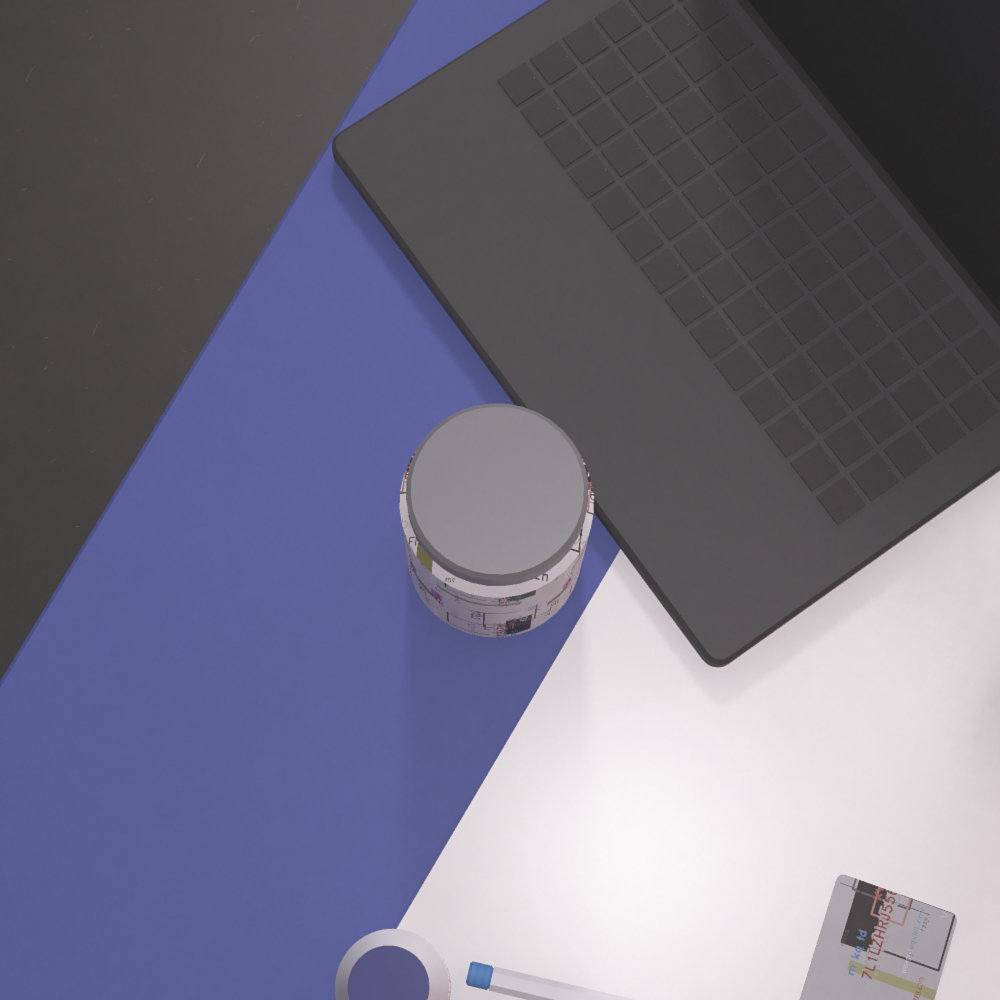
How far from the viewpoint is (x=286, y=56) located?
183.7 cm

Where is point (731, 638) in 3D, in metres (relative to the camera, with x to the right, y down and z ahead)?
(0.101, 0.061, 0.845)

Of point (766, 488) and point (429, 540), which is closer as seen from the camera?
point (429, 540)

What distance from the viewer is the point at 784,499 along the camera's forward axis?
2.823 feet

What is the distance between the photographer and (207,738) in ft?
2.772

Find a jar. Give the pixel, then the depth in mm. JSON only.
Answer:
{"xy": [496, 519], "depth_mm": 752}

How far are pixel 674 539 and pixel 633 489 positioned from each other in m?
0.029

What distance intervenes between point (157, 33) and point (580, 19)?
1017 millimetres

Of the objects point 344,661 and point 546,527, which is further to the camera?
point 344,661

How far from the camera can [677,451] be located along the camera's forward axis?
0.865 m

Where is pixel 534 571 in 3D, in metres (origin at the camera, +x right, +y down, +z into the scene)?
(0.013, 0.028, 0.748)

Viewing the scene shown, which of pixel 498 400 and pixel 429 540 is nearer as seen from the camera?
pixel 429 540

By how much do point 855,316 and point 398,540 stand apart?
0.232m

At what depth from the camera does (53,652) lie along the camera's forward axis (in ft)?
2.800

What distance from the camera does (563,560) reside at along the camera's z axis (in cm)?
76.5

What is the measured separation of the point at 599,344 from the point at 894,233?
0.148m

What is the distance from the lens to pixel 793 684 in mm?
852

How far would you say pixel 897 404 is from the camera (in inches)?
34.34
